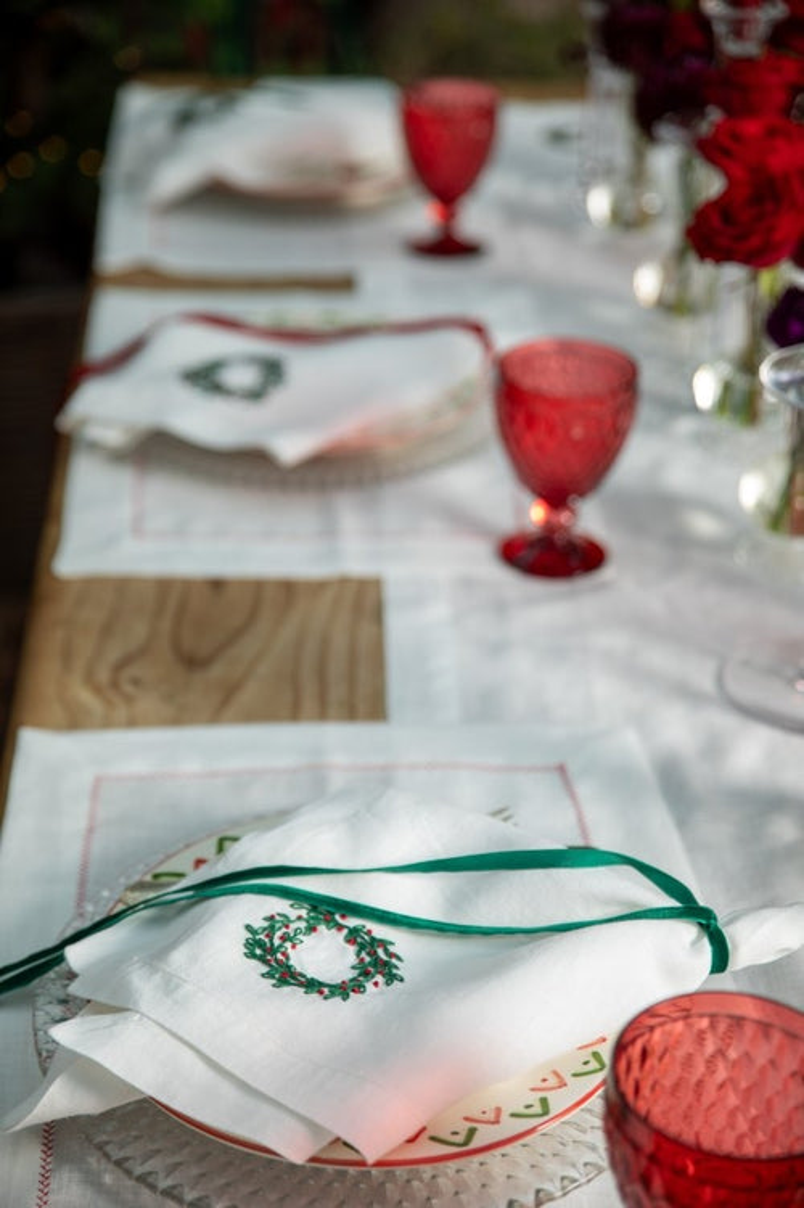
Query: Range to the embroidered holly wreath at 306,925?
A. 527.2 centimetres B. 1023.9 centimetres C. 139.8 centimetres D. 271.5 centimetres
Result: C. 139.8 centimetres
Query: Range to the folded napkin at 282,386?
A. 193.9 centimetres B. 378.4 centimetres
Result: A. 193.9 centimetres
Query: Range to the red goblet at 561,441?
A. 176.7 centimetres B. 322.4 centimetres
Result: A. 176.7 centimetres
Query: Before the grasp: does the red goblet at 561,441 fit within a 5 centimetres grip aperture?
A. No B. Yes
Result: A. No
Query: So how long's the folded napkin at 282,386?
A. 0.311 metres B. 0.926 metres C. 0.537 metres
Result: A. 0.311 metres
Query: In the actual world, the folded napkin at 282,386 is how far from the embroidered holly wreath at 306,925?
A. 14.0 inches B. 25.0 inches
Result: B. 25.0 inches
